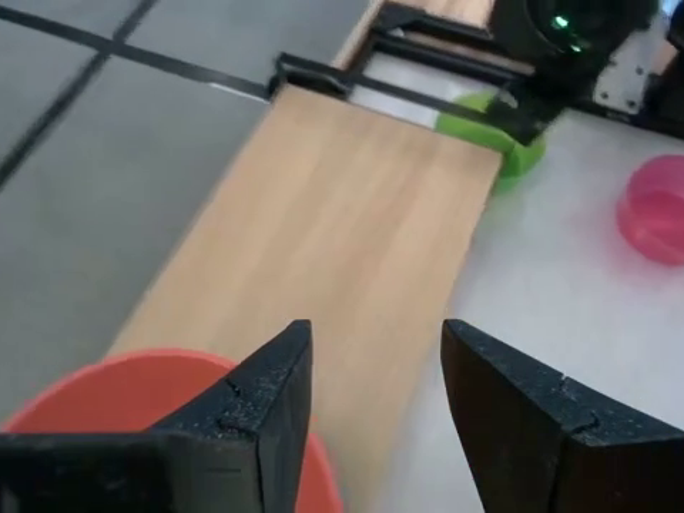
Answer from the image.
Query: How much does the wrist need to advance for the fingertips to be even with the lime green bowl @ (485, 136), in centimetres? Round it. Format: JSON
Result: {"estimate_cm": 31}
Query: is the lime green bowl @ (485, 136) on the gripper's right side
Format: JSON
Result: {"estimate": true}
